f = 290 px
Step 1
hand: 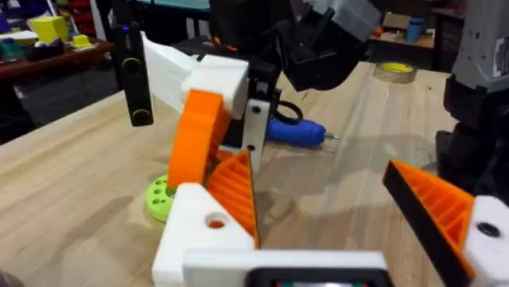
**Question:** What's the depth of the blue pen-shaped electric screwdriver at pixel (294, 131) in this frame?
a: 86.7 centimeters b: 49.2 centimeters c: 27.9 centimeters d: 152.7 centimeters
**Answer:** b

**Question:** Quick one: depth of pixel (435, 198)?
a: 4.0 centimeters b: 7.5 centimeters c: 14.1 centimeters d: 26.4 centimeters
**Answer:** c

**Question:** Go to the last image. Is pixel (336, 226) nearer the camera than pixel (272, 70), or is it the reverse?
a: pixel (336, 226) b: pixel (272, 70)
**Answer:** b

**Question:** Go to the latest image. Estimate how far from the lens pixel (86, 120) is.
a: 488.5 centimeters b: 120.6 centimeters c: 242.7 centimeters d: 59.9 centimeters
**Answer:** d

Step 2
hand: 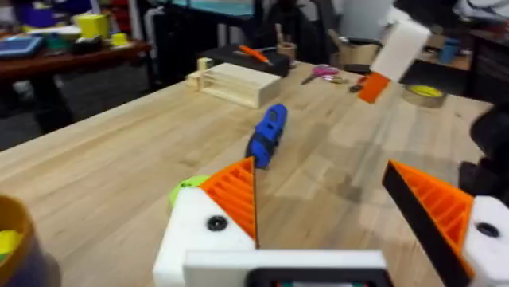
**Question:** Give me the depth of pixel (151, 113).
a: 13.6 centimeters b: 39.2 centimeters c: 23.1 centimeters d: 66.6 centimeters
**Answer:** d

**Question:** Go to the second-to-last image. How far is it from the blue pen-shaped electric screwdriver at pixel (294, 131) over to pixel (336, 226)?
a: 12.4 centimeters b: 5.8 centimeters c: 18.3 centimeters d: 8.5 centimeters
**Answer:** c

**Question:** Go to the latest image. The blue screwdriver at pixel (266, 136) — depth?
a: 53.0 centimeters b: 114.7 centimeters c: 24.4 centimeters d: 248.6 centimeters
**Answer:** a

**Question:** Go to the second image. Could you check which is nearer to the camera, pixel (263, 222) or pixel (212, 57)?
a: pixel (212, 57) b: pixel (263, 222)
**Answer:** b

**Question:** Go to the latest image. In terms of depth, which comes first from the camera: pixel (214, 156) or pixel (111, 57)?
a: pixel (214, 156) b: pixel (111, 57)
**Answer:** a

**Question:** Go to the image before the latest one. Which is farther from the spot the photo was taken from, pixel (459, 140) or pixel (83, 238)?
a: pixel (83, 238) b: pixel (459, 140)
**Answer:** b

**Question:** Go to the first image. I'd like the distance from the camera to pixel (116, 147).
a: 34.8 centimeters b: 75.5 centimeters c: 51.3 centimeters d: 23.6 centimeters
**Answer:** c

